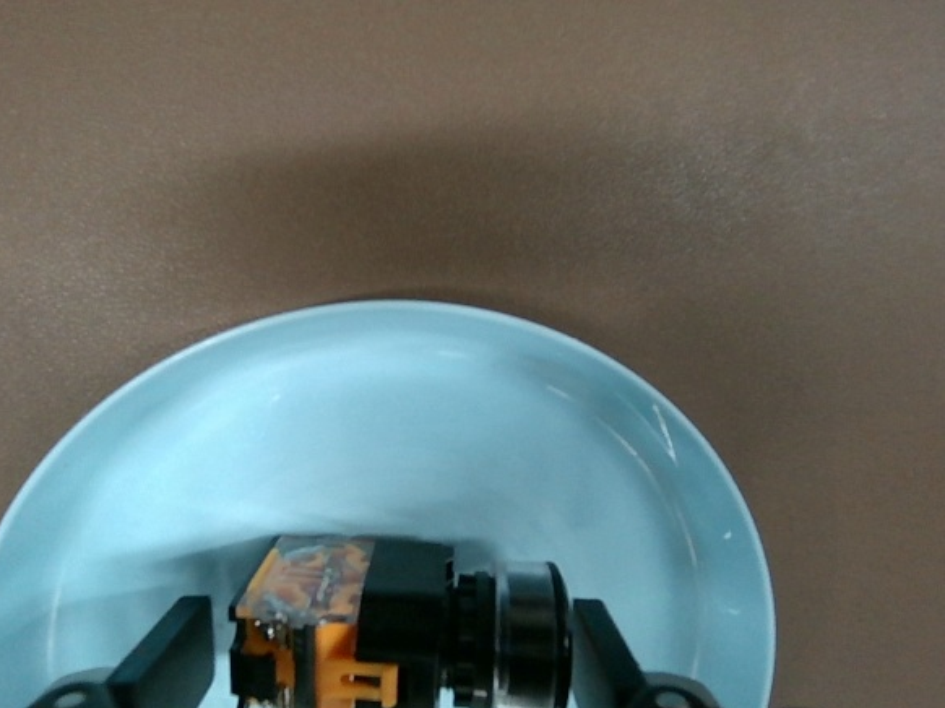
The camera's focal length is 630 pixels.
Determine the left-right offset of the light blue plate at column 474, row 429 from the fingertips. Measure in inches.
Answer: Right 0.8in
